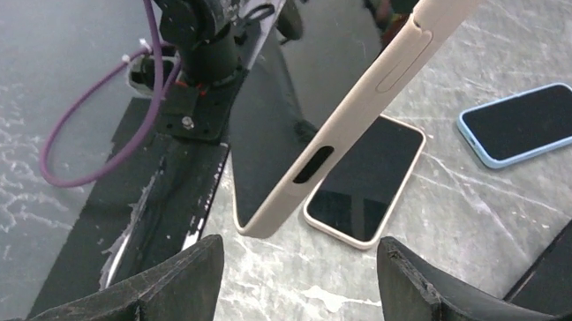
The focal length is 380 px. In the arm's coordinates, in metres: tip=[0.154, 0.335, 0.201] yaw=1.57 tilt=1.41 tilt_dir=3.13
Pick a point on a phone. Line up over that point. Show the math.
Phone: at (543, 119)
Where the gripper would land: (300, 245)
Gap right in the image ≈ 0.260 m
Gap up in the image ≈ 0.228 m
Image right, in the arm's axes = (cos(yaw), sin(yaw)) = (cos(1.57), sin(1.57)) = (0.001, 1.000)
Image up, in the arm's axes = (-sin(yaw), cos(yaw)) = (-1.000, 0.001)
Move = gap right * image right + gap up * image up = 0.260 * (0.001, 1.000) + 0.228 * (-1.000, 0.001) = (-0.228, 0.260) m
Goal = tip + move = (0.154, 0.335) + (-0.228, 0.260) = (-0.074, 0.595) m
Distance to move = sqrt((-0.228)^2 + 0.260^2) = 0.346 m
Lined up before moving (within 0.02 m)? 0.346 >= 0.02, so no
